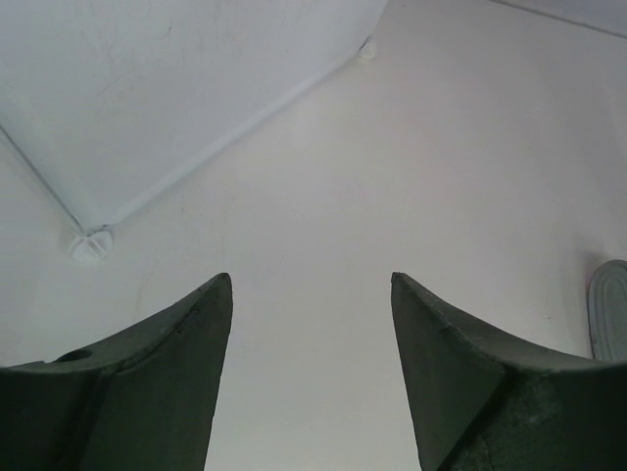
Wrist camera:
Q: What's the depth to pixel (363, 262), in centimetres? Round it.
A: ~39 cm
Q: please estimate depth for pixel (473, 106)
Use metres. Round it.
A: ~0.52 m
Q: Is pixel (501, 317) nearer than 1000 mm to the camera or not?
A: yep
